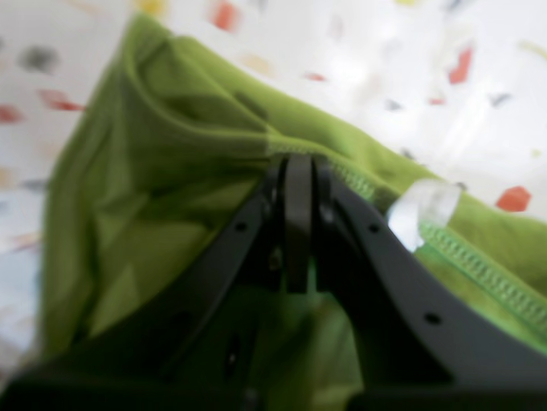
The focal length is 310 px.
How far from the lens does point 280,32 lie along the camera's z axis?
110mm

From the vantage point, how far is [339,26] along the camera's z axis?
0.11 meters

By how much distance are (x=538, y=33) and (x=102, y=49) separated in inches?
6.16

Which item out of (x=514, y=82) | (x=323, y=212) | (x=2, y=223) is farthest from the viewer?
(x=2, y=223)

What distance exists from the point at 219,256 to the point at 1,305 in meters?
0.13

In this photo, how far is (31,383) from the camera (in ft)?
0.14

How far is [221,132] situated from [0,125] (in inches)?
3.34

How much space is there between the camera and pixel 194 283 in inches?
2.65

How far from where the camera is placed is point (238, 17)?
0.358 feet

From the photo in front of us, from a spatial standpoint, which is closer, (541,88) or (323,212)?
(323,212)

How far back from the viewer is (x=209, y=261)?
73 millimetres

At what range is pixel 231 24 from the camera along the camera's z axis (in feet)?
0.36

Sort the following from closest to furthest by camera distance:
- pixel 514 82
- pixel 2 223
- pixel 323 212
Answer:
pixel 323 212 < pixel 514 82 < pixel 2 223

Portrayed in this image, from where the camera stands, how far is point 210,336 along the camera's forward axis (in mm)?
58

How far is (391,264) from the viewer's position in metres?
0.07

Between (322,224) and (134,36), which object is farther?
(134,36)

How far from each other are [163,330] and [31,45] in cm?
11.7

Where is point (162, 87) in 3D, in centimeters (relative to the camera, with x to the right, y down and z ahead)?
(-3.7, -3.9, 10.8)

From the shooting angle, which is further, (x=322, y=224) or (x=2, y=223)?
(x=2, y=223)

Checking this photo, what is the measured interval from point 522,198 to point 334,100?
9.0 cm

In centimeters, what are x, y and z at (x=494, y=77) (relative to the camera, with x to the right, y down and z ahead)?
(8.3, -4.8, 10.9)

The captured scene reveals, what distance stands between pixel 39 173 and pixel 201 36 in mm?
81

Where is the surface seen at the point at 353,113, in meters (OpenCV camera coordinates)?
(0.030, -0.035, 0.115)
